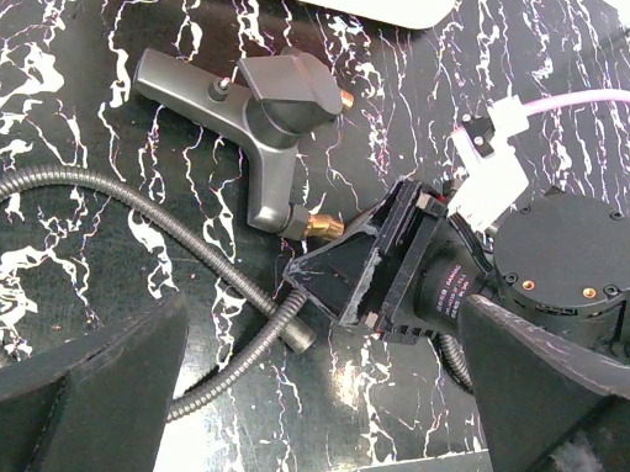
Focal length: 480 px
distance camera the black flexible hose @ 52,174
about 32.3 centimeters

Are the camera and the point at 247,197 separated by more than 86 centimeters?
no

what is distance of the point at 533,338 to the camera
about 10.3 centimeters

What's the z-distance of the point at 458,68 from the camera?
about 58.3 centimeters

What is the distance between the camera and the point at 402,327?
about 30.6 centimeters

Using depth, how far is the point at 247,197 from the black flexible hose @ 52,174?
about 14.2 centimeters

